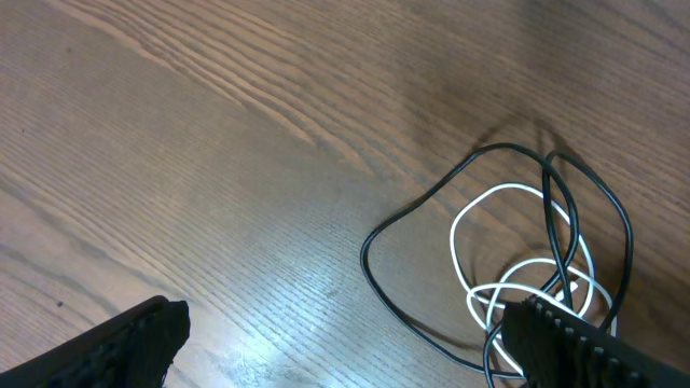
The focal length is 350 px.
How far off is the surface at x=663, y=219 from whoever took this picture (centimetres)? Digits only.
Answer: 27.3
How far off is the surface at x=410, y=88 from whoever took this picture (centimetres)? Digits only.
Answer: 30.3
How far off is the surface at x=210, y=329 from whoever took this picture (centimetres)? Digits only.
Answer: 32.5
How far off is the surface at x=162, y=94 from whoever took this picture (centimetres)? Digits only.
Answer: 33.7
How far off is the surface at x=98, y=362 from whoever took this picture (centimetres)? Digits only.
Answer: 6.3
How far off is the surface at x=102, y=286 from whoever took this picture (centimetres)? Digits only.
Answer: 34.2
